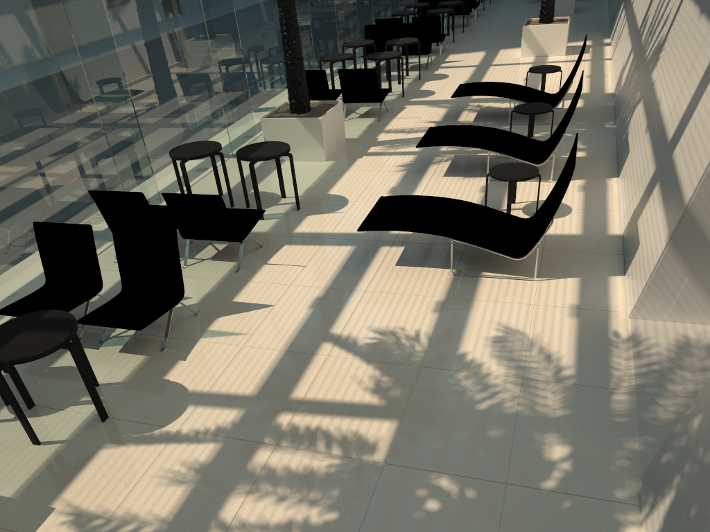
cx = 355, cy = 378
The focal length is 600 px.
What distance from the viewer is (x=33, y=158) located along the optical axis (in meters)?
6.27

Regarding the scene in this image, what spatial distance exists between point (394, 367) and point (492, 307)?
4.15ft

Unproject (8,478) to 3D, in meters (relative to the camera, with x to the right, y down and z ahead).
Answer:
(-2.50, 0.72, 4.37)

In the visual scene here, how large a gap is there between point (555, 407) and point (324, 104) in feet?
24.1

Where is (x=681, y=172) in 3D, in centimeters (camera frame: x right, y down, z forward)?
(271, -172, 503)

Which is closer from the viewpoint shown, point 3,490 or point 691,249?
point 3,490

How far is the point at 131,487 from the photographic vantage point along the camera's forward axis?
13.8ft

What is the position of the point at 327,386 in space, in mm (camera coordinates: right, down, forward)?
(-222, 63, 4909)

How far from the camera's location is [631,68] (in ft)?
32.0

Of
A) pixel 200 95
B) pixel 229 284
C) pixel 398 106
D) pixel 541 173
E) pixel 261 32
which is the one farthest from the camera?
pixel 398 106

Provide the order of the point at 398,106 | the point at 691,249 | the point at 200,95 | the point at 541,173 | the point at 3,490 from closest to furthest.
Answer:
the point at 3,490 < the point at 691,249 < the point at 541,173 < the point at 200,95 < the point at 398,106

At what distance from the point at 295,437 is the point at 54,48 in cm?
513

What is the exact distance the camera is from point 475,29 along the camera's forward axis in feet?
58.1

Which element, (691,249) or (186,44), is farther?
(186,44)

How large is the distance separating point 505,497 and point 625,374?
164 centimetres

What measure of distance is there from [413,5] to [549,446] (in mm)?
17054

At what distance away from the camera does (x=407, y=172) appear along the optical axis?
8.70 meters

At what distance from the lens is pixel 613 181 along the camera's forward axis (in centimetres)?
776

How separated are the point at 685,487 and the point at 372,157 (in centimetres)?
750

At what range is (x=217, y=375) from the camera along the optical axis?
16.9ft

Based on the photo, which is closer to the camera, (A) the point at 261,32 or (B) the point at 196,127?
(B) the point at 196,127

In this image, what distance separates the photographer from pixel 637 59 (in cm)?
938

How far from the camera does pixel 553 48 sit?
45.4ft
